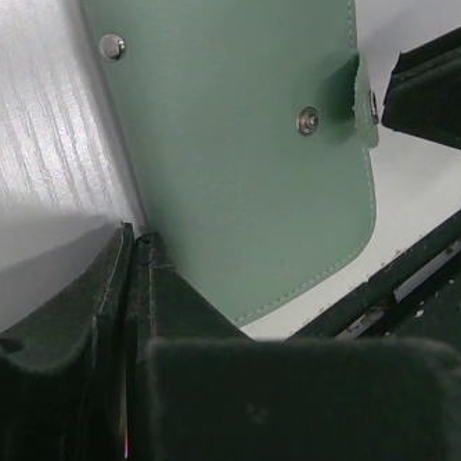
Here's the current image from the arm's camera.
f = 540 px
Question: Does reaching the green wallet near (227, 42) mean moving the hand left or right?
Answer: right

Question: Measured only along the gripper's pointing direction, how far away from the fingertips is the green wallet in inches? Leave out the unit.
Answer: 1.4

